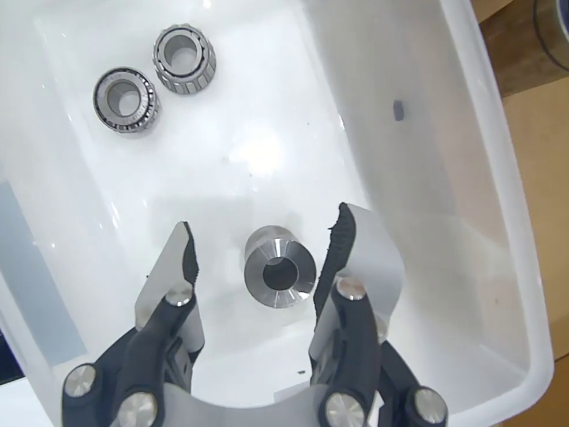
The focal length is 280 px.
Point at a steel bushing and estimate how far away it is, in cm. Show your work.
Pixel: (190, 75)
Edges: (156, 68), (213, 49)
Size in the image = sqrt((213 - 156)^2 + (68 - 49)^2) = 60 px
True size ≈ 3.6 cm
Depth = focal length * true size / size in the image = 280 * 3.6 / 60 = 16.8 cm
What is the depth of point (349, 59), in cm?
15.4
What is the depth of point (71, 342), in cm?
19.7
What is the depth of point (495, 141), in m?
0.089
